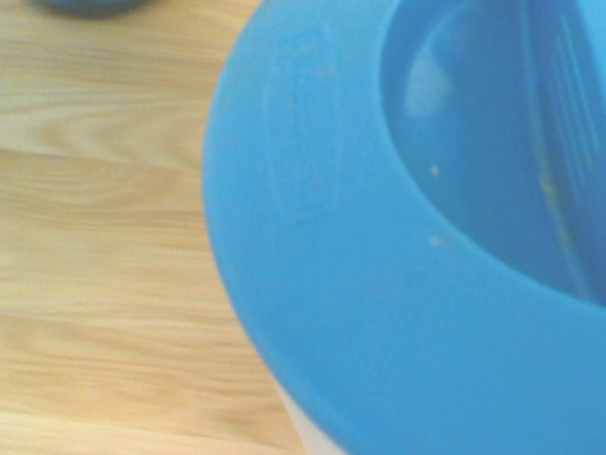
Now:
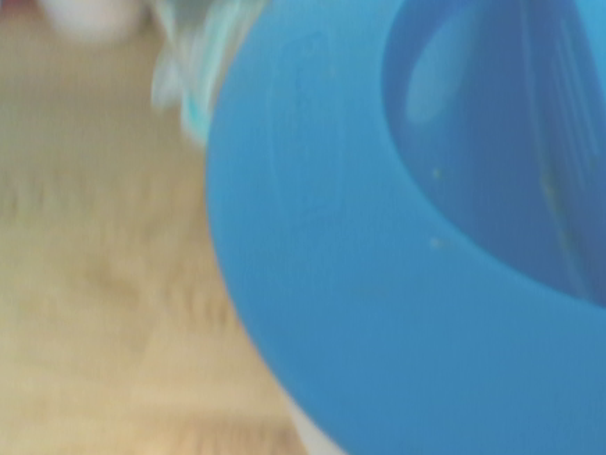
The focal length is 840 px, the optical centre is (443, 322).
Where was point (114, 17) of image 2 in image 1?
out of view
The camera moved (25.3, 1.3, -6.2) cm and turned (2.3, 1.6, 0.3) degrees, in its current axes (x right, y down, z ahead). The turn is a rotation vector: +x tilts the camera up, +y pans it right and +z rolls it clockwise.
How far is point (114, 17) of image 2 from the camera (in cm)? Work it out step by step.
Same point in image 1: out of view, so can't triangulate
Depth by eye ≈ 61.3 cm
